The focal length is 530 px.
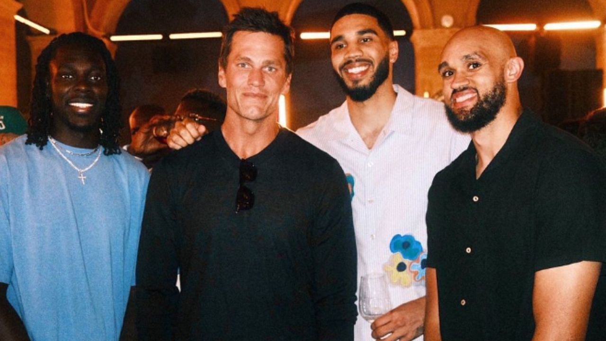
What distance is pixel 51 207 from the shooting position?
80.1 inches

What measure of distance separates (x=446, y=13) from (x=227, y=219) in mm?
7923

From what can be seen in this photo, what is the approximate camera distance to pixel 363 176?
8.55 ft

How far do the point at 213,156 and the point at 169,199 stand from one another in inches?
9.8

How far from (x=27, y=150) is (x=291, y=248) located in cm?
112

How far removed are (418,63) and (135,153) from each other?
21.3ft

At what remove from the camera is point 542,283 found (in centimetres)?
182

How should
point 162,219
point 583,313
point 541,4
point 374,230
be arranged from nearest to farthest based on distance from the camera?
1. point 583,313
2. point 162,219
3. point 374,230
4. point 541,4

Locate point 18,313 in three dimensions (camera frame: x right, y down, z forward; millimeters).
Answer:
(-1087, 548, 2014)

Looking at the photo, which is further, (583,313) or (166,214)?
(166,214)

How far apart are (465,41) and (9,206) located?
1935 millimetres

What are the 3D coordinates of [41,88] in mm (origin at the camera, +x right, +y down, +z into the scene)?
(-1117, -349, 2248)

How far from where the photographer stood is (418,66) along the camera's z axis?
8.87m

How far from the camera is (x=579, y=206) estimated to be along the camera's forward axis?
69.4 inches

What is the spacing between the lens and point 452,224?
221cm

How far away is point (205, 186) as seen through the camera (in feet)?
6.90

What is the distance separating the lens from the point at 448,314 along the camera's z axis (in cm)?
219

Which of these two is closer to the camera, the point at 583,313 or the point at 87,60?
the point at 583,313

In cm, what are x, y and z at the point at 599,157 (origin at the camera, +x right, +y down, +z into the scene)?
(105, -4, 187)

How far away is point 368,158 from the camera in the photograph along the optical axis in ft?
8.61

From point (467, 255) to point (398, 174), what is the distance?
0.59 meters

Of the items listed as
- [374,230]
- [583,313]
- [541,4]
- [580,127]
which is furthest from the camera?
[541,4]

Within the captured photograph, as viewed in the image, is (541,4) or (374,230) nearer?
(374,230)
